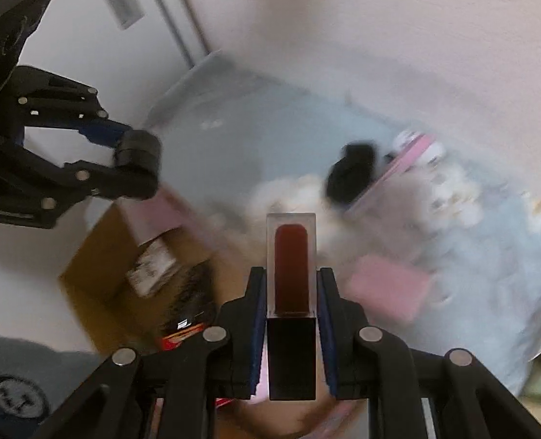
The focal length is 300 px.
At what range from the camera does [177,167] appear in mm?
420

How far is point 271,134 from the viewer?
403 millimetres

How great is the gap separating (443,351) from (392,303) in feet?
0.248

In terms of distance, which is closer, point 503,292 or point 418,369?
point 418,369

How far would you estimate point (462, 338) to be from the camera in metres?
0.234

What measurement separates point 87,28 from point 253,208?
0.374 metres

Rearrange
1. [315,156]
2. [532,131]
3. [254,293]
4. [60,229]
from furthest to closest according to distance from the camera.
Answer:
[60,229], [315,156], [532,131], [254,293]

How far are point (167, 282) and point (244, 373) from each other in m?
0.280

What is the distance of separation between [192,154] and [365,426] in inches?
16.10

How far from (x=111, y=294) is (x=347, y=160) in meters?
0.327

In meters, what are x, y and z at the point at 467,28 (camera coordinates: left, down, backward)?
(-0.177, -0.172, -0.184)

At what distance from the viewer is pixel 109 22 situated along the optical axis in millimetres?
338

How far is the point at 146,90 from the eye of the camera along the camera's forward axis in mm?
466

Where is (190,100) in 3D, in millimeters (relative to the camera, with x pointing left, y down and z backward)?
(142, -206, -480)

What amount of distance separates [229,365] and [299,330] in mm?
37

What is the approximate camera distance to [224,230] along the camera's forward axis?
0.352m

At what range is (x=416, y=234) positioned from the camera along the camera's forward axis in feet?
0.959

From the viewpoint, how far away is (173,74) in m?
0.491

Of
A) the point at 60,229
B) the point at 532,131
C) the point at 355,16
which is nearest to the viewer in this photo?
the point at 532,131

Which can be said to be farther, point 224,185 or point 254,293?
point 224,185

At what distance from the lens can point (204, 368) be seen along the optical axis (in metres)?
0.070

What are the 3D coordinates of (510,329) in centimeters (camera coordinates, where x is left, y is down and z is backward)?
(-24.4, 11.9, -21.8)

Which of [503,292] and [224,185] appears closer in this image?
[503,292]
